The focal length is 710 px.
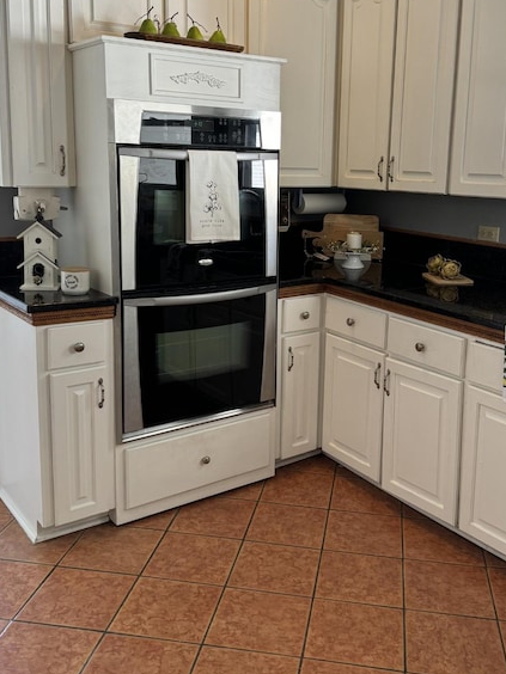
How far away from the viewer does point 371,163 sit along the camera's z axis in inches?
129

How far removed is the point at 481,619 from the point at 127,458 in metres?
1.40

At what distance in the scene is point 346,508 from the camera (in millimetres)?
3029

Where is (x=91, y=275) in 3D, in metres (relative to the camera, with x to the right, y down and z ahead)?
(-0.63, -0.24, 2.81)

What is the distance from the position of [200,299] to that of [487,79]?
1.43 meters

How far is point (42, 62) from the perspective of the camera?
2668mm

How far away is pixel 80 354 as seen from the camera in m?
2.66

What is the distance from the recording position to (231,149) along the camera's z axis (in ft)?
9.16

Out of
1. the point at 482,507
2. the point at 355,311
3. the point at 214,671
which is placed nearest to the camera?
the point at 214,671

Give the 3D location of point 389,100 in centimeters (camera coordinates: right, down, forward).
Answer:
(62, -107, 314)

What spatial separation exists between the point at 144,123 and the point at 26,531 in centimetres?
162

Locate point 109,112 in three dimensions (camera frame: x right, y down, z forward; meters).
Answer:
(-0.51, -0.80, 2.53)

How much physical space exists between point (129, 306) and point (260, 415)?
83 cm

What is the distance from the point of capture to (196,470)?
3039 millimetres

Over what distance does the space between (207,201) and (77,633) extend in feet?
5.07

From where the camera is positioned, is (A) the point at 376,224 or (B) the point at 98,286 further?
(A) the point at 376,224

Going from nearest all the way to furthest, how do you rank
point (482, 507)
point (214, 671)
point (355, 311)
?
1. point (214, 671)
2. point (482, 507)
3. point (355, 311)

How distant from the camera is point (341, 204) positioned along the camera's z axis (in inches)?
148

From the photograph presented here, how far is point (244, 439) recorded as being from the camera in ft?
10.3

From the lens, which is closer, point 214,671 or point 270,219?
point 214,671

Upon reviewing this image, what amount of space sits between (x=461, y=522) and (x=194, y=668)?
1.12 metres

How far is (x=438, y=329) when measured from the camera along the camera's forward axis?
2.64 m

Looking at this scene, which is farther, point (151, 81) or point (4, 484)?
point (4, 484)
